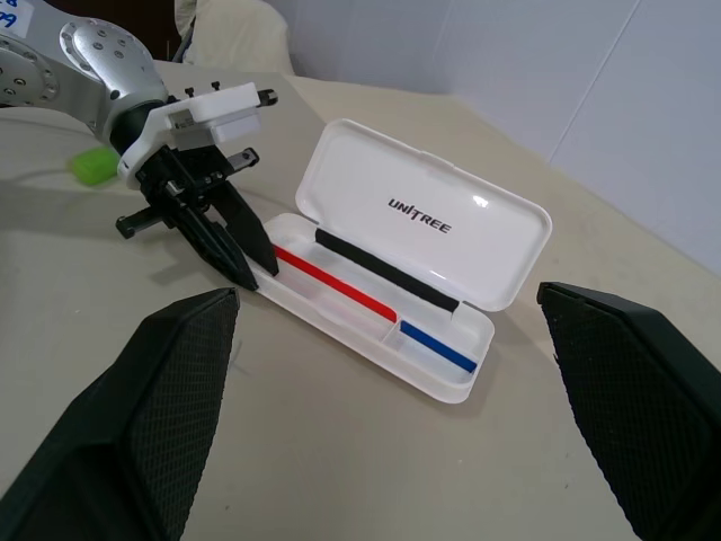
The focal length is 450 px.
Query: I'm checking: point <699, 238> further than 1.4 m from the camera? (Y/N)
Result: N.
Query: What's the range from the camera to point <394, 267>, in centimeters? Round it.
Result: Approximately 35 cm.
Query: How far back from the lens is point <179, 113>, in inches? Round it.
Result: Approximately 10 in.
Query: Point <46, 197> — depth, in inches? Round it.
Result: Approximately 13 in.
